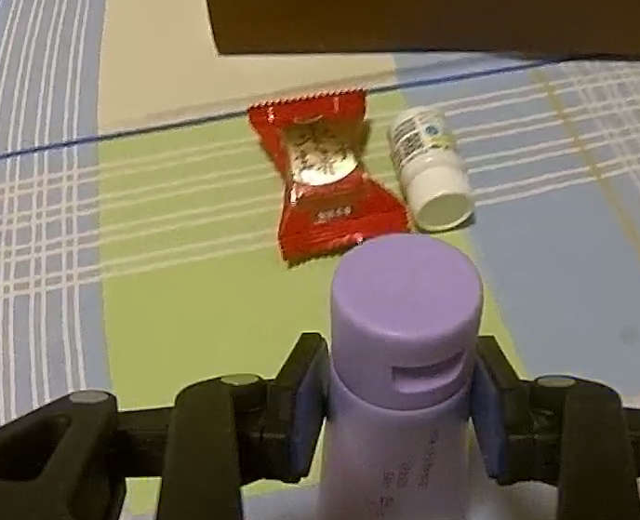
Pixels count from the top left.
The red snack packet seen at (323, 178) and the purple tube seen at (402, 382) are 16.3 cm apart.
Of the purple tube seen at (402, 382) and the red snack packet seen at (323, 178), nearest the camera position is the purple tube.
The actual distance between the surface at (583, 82) and the surface at (41, 511) is close to 32.5 cm.
From the viewpoint of this photo, the surface at (191, 420) is 9.0 cm away.
